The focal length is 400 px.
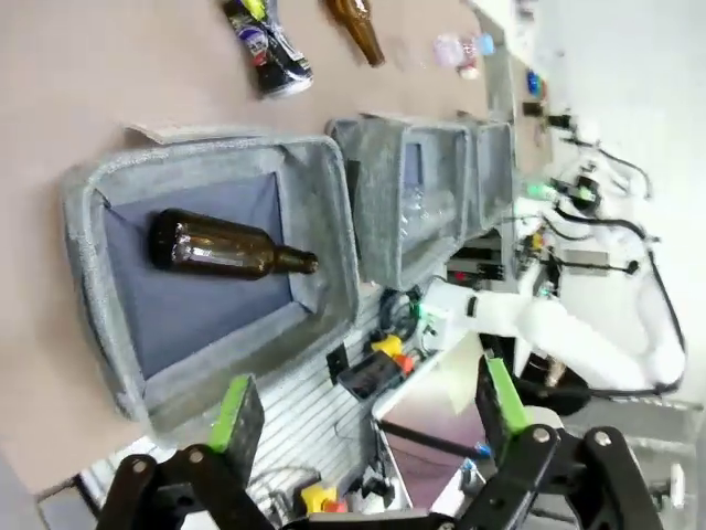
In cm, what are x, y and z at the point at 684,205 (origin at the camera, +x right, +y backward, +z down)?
(289.1, -261.0, -56.7)

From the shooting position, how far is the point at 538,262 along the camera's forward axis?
95.12 inches

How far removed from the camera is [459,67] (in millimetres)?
852

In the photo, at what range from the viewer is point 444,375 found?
45.03 inches

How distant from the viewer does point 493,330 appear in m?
0.986

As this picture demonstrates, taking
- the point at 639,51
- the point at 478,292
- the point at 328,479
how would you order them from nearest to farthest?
the point at 328,479, the point at 478,292, the point at 639,51

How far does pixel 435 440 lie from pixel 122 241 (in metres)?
0.649

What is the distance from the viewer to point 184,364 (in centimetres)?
36.5

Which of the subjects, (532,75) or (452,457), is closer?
(452,457)

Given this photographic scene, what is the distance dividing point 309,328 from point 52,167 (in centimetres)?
33.1

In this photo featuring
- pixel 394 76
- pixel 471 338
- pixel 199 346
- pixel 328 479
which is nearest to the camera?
pixel 199 346

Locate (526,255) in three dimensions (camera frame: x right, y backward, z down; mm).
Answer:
(1023, -2218, -90)

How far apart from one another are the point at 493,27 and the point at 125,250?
140.3 cm

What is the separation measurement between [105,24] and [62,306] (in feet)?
0.807

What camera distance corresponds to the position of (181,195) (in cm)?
34.8

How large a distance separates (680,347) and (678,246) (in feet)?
9.893

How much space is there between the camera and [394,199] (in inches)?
18.83

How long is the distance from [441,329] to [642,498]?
1026 millimetres

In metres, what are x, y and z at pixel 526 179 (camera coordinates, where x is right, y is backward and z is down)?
(0.981, -2.088, -0.518)

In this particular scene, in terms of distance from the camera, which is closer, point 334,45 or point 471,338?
point 334,45

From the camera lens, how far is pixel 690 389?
293.9 centimetres

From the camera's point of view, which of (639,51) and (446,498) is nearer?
(446,498)

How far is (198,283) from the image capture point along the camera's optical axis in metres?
0.374
